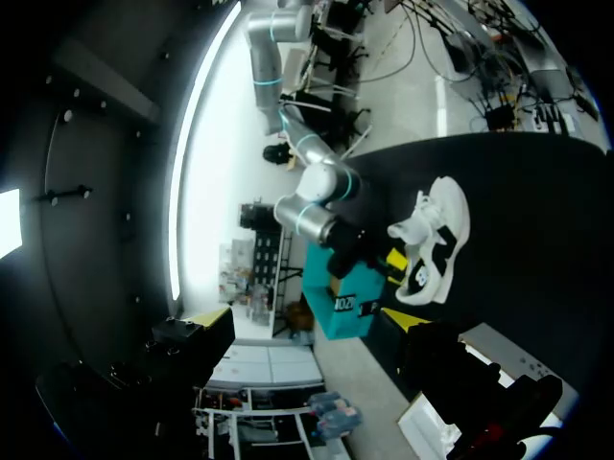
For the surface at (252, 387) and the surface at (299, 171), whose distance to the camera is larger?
surface at (299, 171)
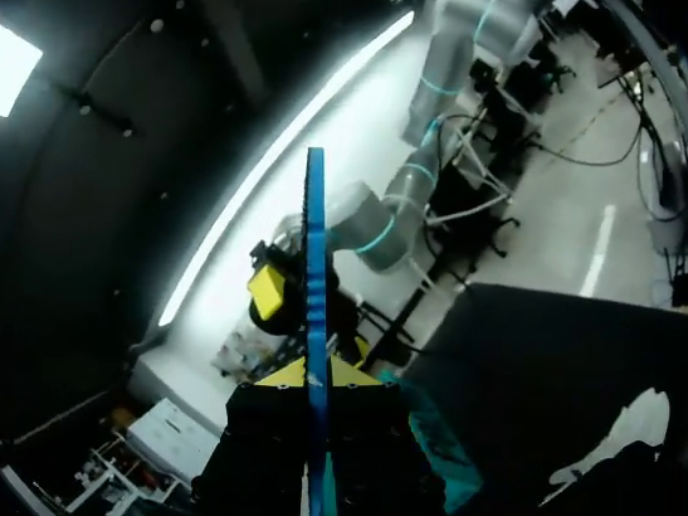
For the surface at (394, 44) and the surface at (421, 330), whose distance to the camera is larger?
surface at (394, 44)
